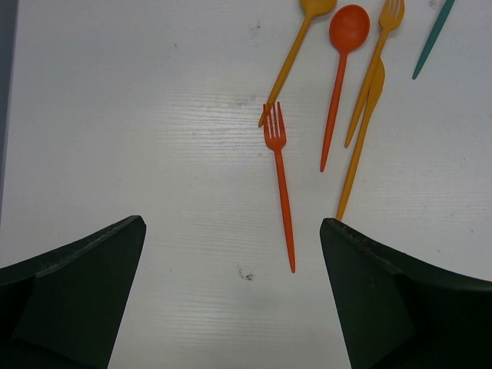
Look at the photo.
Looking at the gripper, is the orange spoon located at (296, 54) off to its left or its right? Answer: right
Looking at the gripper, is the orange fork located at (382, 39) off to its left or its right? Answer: right
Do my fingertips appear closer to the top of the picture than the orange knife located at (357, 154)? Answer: no
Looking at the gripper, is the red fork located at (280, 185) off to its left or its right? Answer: right
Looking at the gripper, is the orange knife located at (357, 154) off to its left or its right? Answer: right
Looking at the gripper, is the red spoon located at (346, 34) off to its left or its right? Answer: right
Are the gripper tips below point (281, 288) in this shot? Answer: no
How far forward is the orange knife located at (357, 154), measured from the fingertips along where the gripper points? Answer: about 0.145 m
